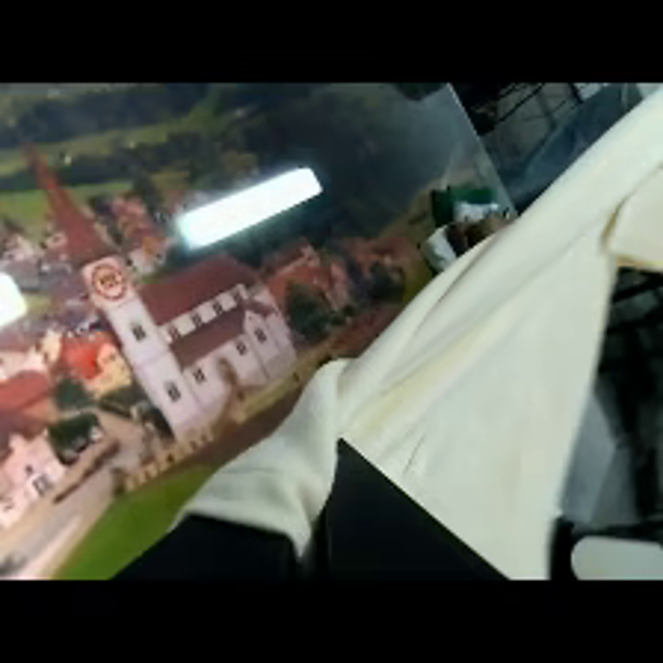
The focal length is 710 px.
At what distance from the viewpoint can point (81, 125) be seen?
0.580 meters

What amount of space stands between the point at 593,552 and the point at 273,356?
42.8cm

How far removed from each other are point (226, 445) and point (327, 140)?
0.410 meters

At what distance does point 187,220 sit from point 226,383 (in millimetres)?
150

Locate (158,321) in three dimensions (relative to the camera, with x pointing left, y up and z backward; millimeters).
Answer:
(120, 18, -567)

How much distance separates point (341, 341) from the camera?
28.49 inches

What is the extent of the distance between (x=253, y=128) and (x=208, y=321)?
0.796ft

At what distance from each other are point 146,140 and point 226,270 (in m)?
0.133

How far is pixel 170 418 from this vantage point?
0.545 m

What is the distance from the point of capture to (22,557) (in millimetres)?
438

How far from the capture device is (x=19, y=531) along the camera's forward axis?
0.442 m

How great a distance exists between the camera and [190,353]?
580mm

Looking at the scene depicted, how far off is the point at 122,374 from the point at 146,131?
232 millimetres

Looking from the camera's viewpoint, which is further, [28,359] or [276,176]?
[276,176]

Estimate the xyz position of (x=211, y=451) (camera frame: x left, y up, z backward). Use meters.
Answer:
(0.077, -0.086, -0.564)

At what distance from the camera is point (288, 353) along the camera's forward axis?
66.2cm

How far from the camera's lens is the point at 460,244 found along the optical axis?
90.6 centimetres

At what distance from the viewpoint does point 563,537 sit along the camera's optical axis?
80.0 cm

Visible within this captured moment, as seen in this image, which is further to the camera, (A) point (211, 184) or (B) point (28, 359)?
(A) point (211, 184)

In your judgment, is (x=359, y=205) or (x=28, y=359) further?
(x=359, y=205)

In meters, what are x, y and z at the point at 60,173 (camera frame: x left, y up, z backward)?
(0.192, 0.132, -0.550)
